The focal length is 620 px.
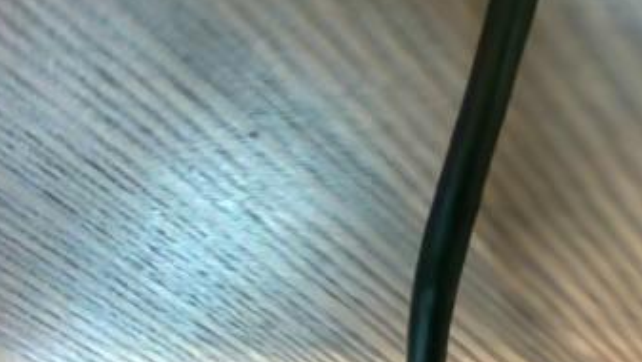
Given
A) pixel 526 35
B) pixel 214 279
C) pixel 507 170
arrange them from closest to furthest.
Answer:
pixel 526 35, pixel 507 170, pixel 214 279

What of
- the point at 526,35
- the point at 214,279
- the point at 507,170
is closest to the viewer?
the point at 526,35

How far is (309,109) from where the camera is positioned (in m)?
0.103

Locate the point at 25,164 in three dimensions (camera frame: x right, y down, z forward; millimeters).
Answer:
(-50, -2, 118)

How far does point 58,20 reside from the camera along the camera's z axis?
10.4 cm

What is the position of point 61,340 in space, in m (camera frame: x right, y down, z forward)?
(-0.054, 0.034, 0.141)

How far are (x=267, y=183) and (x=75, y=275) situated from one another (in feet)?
0.152

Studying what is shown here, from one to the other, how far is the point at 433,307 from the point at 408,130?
0.109ft

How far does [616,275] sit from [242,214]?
0.232 ft

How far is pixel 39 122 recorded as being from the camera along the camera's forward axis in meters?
0.114

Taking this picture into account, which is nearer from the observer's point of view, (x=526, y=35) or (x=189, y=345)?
(x=526, y=35)

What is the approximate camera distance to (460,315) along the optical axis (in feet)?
0.395

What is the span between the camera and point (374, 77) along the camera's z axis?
99mm

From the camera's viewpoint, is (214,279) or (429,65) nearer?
(429,65)

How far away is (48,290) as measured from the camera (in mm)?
134

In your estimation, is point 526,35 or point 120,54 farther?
point 120,54

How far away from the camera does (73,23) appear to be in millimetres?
103

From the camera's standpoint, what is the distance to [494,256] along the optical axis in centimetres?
11.2

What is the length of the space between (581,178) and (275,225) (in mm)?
55

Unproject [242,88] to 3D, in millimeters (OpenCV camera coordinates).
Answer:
(-12, -14, 104)

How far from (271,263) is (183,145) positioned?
0.090ft

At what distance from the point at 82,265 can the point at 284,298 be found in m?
0.039

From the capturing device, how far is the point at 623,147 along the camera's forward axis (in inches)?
3.80
